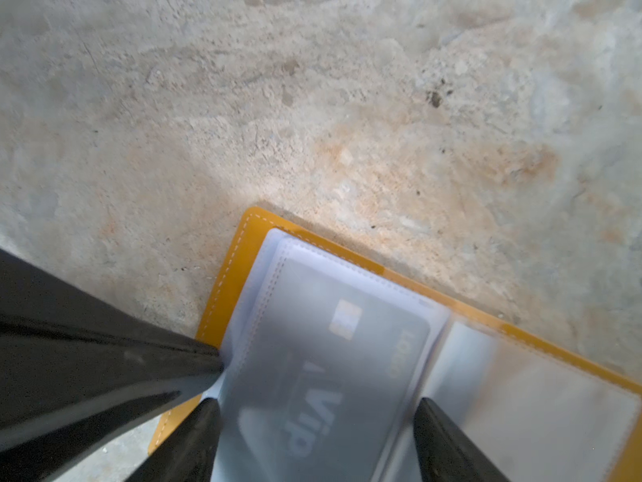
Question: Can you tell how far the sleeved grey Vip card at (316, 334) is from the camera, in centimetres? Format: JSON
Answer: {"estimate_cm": 9.5}

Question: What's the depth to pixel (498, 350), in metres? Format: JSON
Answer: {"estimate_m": 0.093}

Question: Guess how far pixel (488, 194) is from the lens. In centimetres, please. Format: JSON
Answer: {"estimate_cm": 10.7}

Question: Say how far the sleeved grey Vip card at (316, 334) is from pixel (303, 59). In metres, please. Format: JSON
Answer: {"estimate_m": 0.106}

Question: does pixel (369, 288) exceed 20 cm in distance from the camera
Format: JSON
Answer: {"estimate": false}

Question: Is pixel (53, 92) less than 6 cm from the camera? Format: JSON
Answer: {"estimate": false}

